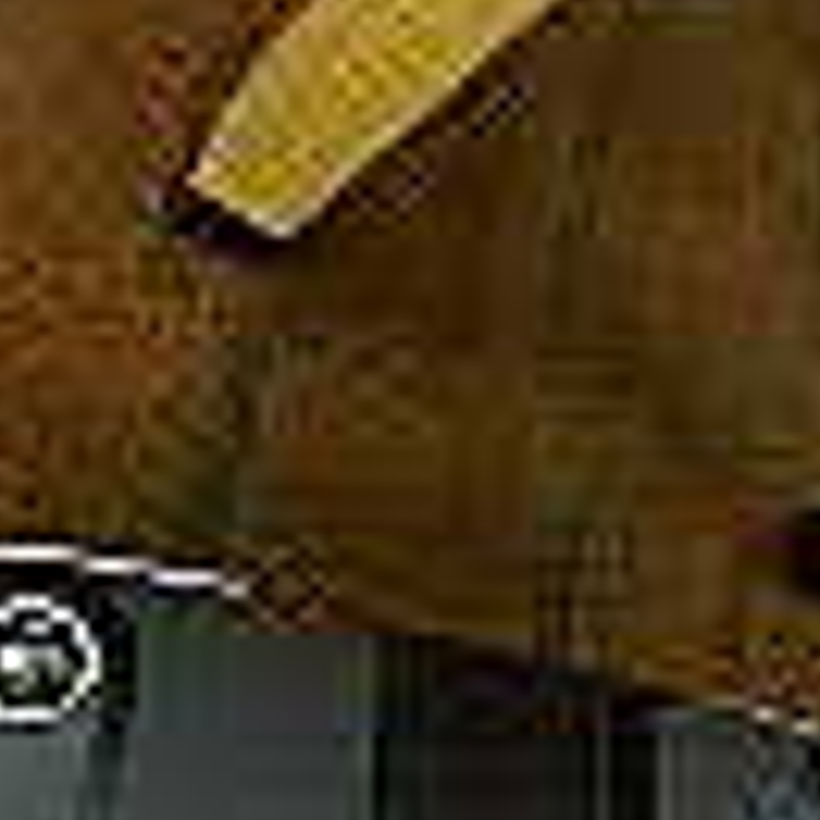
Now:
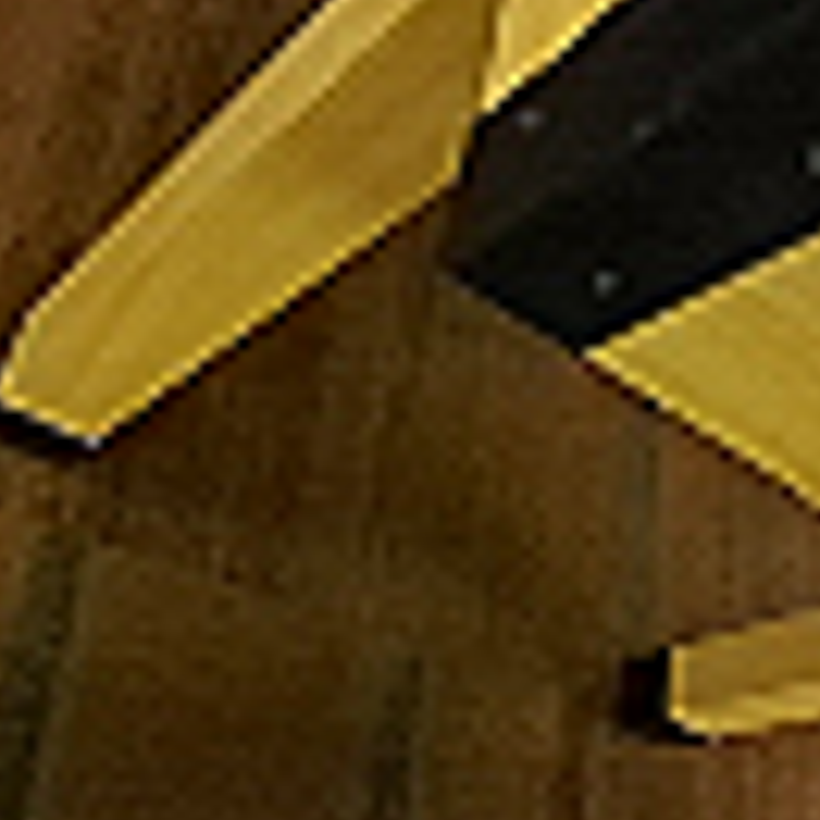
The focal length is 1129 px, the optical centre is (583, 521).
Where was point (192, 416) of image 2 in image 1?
[370, 233]
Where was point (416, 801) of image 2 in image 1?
[578, 635]
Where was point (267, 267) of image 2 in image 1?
[475, 7]
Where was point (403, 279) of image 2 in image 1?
[580, 109]
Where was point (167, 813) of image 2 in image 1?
[344, 616]
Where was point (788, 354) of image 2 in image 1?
out of view
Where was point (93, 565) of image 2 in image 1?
[278, 369]
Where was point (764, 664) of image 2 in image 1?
out of view
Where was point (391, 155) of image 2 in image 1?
out of view
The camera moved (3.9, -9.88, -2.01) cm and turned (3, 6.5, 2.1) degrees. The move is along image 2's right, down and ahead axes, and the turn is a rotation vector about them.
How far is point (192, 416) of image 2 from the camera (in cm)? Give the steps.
In image 1: (370, 233)
Lens distortion: small
Without the rotation = (370, 233) rotated by (-3, -6.5, -2.1) degrees = (228, 298)
Parallax in y = 298 - 416 = -118 px
Pixels from centre = 298 - 521 = -223 px
Depth = (focal length × move down - pixels from centre × move ahead) / parallax = (1129 × (-9.88) - (-223) × (-2.01)) / (-118) = (-11154.52 - 448.23) / (-118) = -11602.75 / (-118) = 98.3 cm
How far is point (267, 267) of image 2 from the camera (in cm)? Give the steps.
In image 1: (475, 7)
Lens distortion: small
Without the rotation = (475, 7) rotated by (-3, -6.5, -2.1) degrees = (330, 75)
Parallax in y = 75 - 267 = -192 px
Pixels from centre = 75 - 521 = -446 px
Depth = (focal length × move down - pixels from centre × move ahead) / parallax = (1129 × (-9.88) - (-446) × (-2.01)) / (-192) = (-11154.52 - 896.46) / (-192) = -12050.98 / (-192) = 62.8 cm
